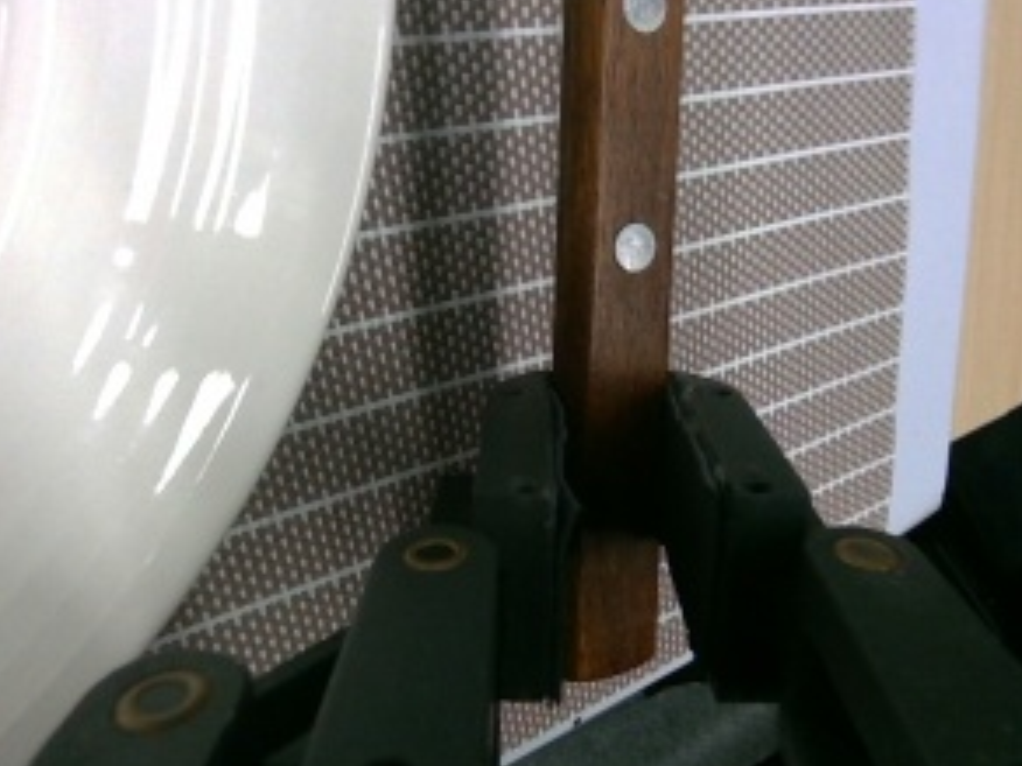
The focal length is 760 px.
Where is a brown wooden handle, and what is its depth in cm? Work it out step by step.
Position in the image: (621, 57)
Edges: (558, 323), (666, 326)
Size in pixels = sqrt((666 - 558)^2 + (326 - 323)^2) = 108 px
Physical size: about 1.3 cm
Depth = focal length * physical size / size in pixels = 760 * 1.3 / 108 = 9.1 cm
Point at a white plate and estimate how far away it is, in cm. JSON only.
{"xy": [89, 138], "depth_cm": 6.4}
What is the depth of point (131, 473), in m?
0.069
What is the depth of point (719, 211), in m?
0.140
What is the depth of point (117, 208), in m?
0.066
